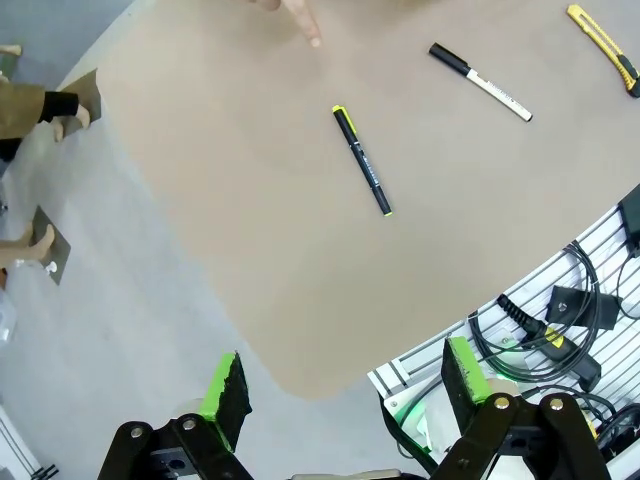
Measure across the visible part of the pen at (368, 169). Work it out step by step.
Physical size ≈ 13.4 cm
Endpoints: (336, 105), (391, 214)
Size in pixels = √((391 - 336)² + (214 - 105)²) = 122 px
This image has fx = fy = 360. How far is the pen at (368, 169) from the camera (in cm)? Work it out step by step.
Depth = focal length · physical size / size in pixels = 360 · 13.4 / 122 = 39.5 cm
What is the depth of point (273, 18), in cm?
38.6
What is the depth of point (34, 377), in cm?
182.5
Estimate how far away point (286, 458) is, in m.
1.47
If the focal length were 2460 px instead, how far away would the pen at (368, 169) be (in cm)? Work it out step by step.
Depth = focal length · physical size / size in pixels = 2460 · 13.4 / 122 = 270.2 cm
